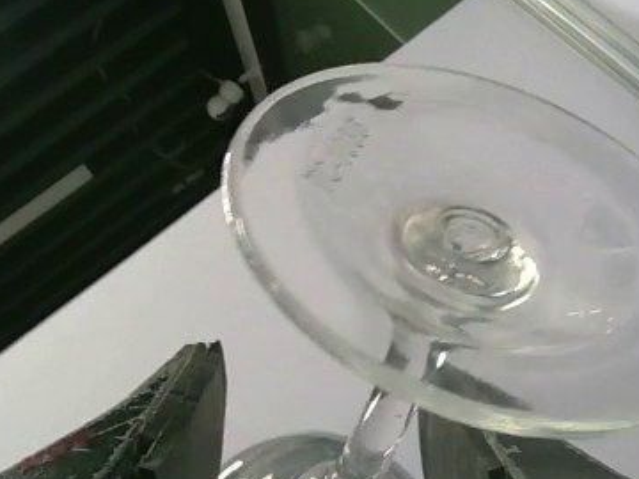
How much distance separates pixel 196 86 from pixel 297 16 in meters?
0.567

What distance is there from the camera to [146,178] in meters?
2.537

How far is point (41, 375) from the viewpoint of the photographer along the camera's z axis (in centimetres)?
75.7

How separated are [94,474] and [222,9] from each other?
2.076m

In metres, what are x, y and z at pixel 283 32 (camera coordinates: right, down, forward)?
(-0.096, -0.555, 2.078)

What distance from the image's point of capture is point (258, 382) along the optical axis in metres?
0.725

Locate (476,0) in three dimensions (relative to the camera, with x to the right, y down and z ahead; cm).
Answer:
(17.6, -26.6, 85.6)

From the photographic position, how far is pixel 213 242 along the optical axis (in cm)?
78.4

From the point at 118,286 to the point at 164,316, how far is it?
0.200 ft

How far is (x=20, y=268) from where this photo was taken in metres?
2.467

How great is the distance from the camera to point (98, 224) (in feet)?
8.356

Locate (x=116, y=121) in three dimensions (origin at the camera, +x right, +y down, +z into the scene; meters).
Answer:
(-0.596, -0.346, 2.277)

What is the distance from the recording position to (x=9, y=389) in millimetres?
756

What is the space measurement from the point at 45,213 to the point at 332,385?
1.866 meters

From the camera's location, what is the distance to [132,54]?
2.151 metres

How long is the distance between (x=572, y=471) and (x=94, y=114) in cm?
225.5

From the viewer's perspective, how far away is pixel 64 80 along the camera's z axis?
2.033 m
